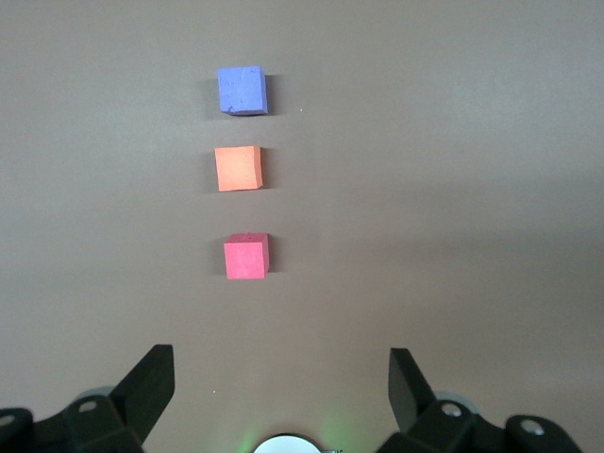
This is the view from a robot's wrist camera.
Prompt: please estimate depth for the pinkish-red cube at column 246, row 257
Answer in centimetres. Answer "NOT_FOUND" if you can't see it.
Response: 57 cm, roughly.

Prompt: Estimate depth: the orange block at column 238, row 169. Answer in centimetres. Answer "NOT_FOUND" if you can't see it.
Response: Close to 54 cm.

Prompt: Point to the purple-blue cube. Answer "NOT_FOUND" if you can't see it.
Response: column 243, row 91

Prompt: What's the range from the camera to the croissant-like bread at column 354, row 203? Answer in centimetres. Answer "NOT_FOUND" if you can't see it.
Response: NOT_FOUND

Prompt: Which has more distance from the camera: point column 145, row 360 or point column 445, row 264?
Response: Point column 445, row 264 is further.

